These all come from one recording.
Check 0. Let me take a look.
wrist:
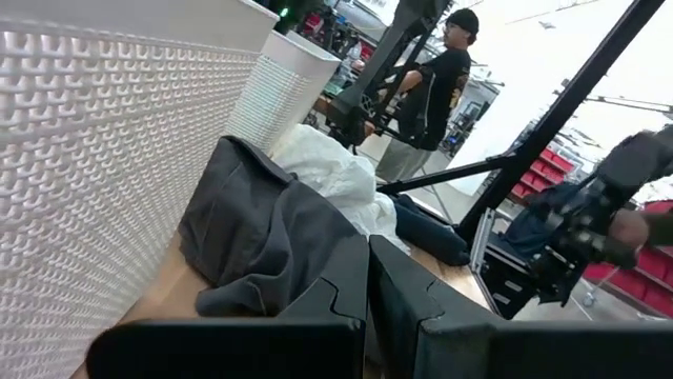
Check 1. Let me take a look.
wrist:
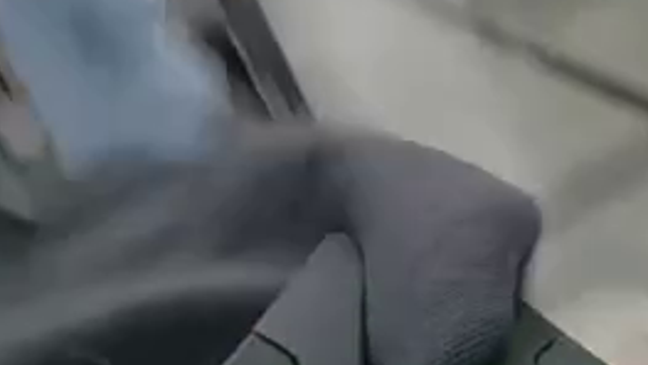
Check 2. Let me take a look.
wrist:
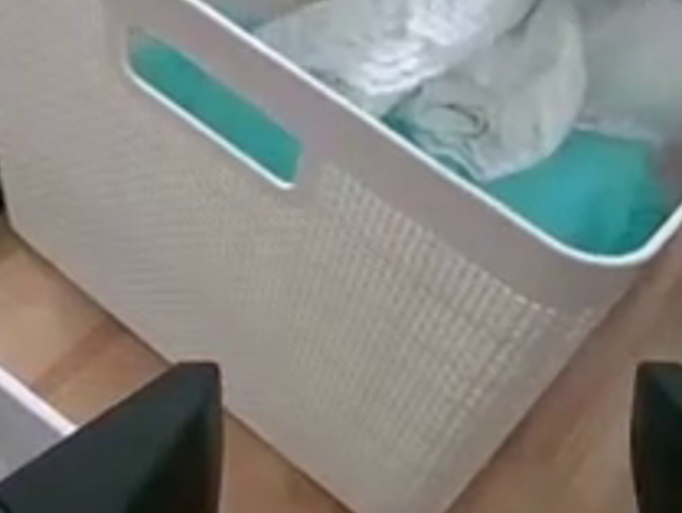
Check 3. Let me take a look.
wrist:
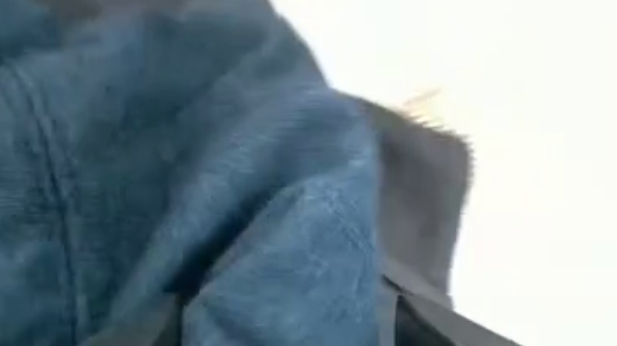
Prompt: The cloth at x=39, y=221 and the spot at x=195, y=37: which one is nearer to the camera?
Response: It's the cloth at x=39, y=221.

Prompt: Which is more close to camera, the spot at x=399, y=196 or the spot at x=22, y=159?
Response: Should be the spot at x=22, y=159.

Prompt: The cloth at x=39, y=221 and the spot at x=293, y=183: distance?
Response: Looks like 4.8 centimeters.

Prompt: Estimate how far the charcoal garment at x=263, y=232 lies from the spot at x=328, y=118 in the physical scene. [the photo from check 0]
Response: roughly 48.9 centimeters

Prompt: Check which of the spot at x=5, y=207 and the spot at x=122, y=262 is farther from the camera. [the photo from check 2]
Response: That would be the spot at x=5, y=207.

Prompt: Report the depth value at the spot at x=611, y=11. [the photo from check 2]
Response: The spot at x=611, y=11 sits about 46.7 centimeters away.

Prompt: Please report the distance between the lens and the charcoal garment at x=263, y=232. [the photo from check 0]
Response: That's 29.9 centimeters.

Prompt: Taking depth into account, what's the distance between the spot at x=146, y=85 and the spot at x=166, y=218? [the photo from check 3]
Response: Around 2.8 centimeters, point to point.

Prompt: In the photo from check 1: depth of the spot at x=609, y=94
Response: Depth: 266.3 centimeters.

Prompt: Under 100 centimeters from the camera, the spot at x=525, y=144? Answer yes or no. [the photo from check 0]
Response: yes

